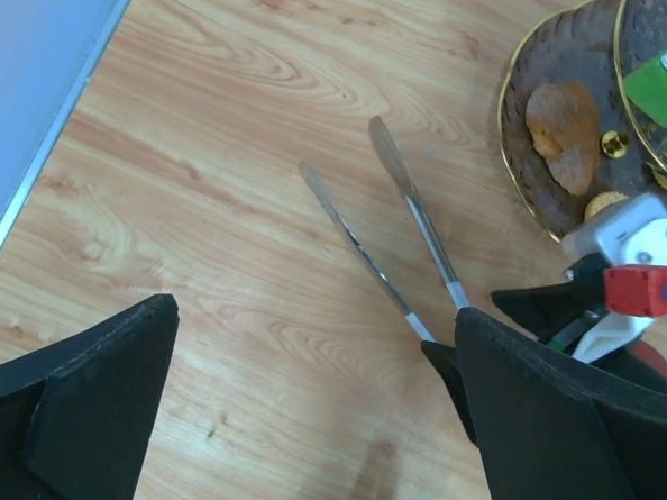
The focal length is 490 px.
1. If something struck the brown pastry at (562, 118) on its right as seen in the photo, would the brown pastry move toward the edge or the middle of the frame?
the middle
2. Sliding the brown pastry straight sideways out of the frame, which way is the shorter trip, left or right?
right
